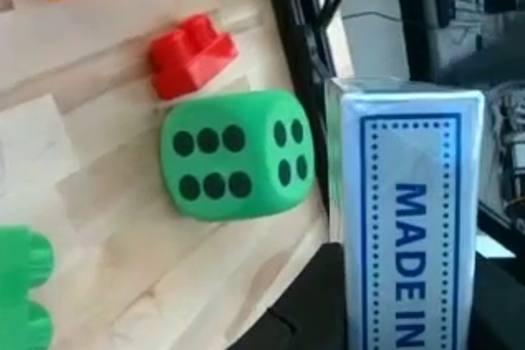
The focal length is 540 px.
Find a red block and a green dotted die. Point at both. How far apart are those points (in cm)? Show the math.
Red block: at (194, 50), depth ≈ 35.9 cm
Green dotted die: at (236, 136), depth ≈ 33.1 cm
Gap in the image plane ≈ 6.8 cm
Depth gap = 35.9 − 33.1 = 2.8 cm
Straight-line distance = √(gap in the image plane² + depth gap²) = √(6.8² + 2.8²) = 7.4 cm
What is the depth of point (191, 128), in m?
0.341
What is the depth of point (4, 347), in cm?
21.5
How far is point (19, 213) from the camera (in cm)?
26.0
